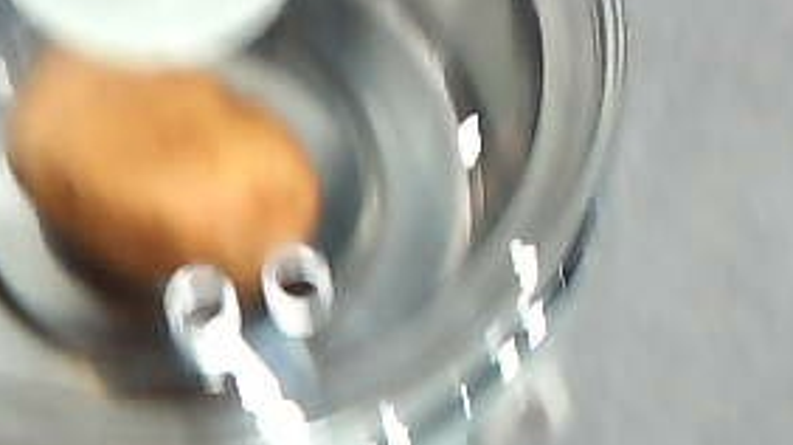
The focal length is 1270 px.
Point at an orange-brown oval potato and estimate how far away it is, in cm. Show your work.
Pixel: (153, 170)
Edges: (10, 154), (319, 199)
Apparent span = sqrt((319 - 10)^2 + (199 - 154)^2) = 312 px
True span ≈ 9.4 cm
Distance = focal length * true span / apparent span = 1270 * 9.4 / 312 = 38.3 cm
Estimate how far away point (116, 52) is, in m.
0.287
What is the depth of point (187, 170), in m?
0.356
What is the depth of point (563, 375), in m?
0.448
